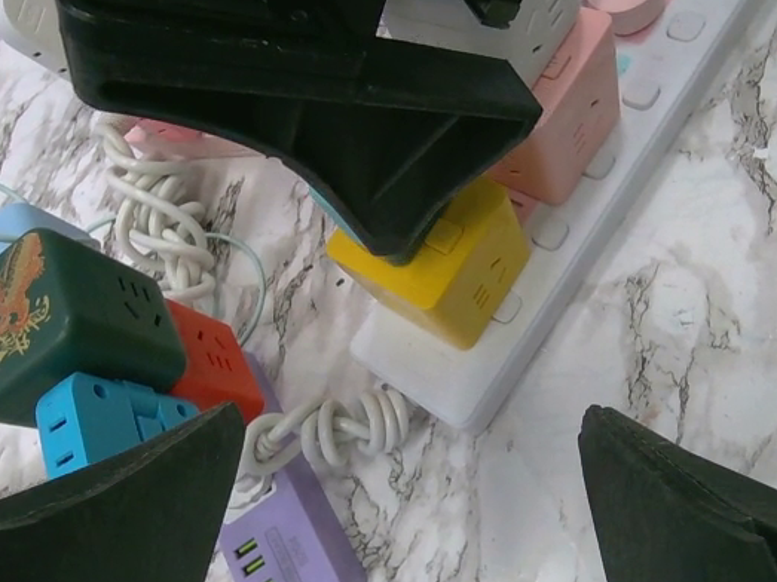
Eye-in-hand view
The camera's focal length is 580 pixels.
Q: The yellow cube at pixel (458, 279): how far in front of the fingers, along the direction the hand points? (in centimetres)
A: Approx. 8.6cm
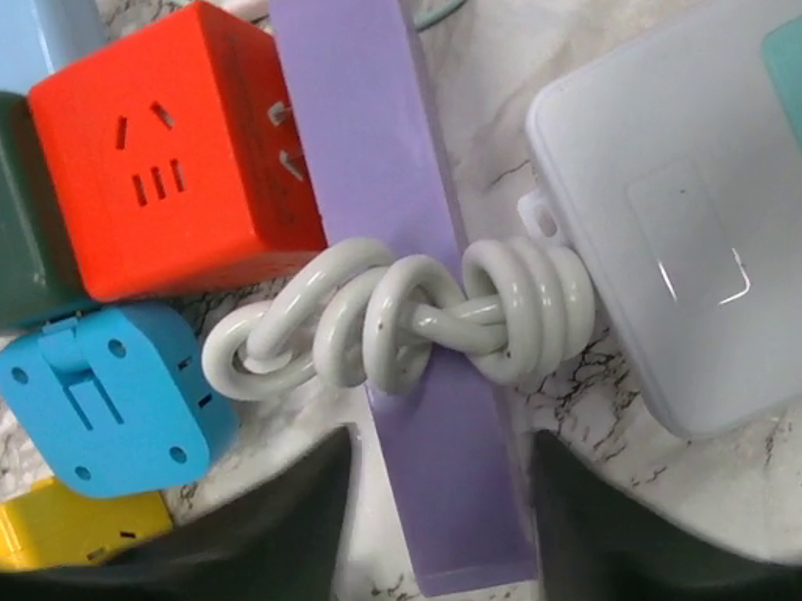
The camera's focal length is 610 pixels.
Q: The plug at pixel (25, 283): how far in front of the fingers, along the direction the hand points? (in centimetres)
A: Approx. 3.7cm
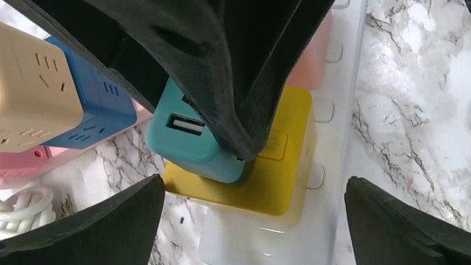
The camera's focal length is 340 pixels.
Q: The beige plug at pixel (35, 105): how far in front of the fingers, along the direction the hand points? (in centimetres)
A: Approx. 4.2cm
